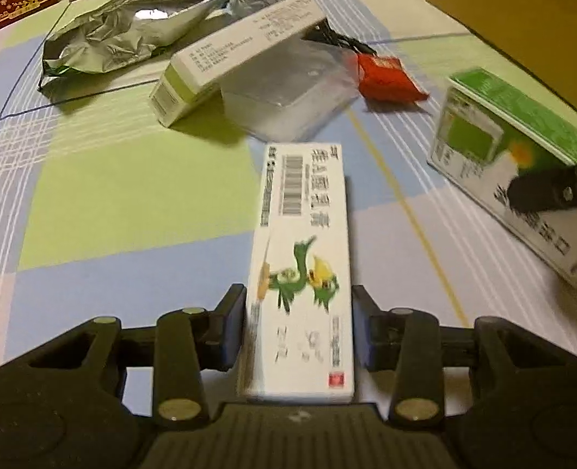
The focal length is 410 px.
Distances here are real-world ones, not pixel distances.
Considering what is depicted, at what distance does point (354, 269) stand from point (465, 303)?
0.054m

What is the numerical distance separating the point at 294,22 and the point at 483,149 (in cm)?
14.6

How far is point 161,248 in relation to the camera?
19.9 centimetres

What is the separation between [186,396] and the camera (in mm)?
68

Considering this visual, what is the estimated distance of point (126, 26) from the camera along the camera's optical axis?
0.922 ft

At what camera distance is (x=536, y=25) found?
0.247 meters

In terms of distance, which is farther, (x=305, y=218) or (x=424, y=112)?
(x=424, y=112)

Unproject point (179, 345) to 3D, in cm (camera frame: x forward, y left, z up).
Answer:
(8.6, 2.4, -2.5)

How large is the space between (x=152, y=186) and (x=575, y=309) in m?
0.237

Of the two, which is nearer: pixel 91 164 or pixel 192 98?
pixel 192 98

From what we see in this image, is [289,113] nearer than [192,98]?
No

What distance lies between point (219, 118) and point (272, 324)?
6.60 inches

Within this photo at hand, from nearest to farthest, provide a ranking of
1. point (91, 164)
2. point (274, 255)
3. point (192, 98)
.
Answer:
point (274, 255)
point (192, 98)
point (91, 164)

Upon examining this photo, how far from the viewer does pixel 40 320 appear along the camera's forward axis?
0.174 metres

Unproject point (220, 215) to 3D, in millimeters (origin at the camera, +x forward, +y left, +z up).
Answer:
(209, 35, 10)

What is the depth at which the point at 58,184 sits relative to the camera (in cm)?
23.3

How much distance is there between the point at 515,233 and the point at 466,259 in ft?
0.110

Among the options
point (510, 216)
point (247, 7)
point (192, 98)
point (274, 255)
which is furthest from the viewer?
point (247, 7)

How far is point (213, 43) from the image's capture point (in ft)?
0.683

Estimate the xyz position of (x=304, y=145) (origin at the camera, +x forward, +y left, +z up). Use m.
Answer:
(0.192, -0.007, 0.043)

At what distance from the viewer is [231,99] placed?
0.239 meters

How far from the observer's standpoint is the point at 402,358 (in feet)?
0.266

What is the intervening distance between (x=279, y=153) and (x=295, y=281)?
6.9 centimetres
